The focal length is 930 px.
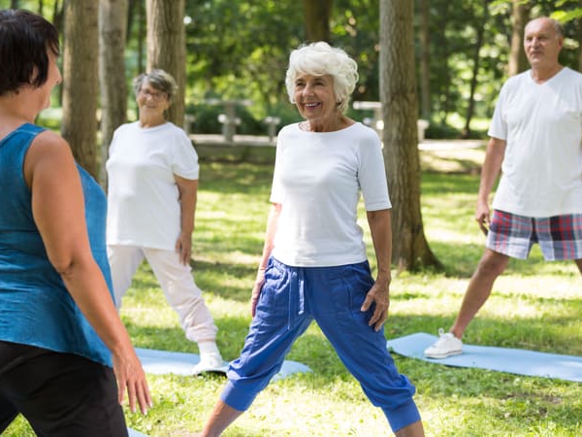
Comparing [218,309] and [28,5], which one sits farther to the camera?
[28,5]

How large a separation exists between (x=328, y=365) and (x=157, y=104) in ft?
6.87

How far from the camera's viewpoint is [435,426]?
4.99 metres

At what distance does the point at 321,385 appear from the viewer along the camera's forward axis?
18.9 ft

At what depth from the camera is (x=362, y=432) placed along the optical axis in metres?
4.89

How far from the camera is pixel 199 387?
5698mm

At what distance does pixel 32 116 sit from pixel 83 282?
0.51m

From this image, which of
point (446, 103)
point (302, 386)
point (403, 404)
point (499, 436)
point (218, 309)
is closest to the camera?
point (403, 404)

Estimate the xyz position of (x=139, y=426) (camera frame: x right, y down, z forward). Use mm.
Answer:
(-819, 1123, 4983)

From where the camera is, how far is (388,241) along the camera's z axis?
13.5 feet

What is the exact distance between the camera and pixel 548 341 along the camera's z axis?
277 inches

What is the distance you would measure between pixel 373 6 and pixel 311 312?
89.0 ft

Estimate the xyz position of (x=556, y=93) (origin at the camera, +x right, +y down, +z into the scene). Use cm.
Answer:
(168, -79, 590)

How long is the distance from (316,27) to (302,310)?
18320mm

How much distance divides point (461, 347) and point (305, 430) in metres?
1.93

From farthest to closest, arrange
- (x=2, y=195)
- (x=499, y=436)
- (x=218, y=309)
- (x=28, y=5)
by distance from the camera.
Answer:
(x=28, y=5), (x=218, y=309), (x=499, y=436), (x=2, y=195)

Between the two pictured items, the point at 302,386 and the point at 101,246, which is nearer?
the point at 101,246

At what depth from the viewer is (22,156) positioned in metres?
2.50

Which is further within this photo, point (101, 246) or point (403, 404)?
point (403, 404)

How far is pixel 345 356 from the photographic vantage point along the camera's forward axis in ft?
13.3

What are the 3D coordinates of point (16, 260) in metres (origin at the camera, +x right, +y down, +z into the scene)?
(-0.78, 0.12, 2.61)

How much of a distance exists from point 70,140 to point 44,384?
6.82 metres

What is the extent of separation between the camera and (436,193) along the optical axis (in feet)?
59.4
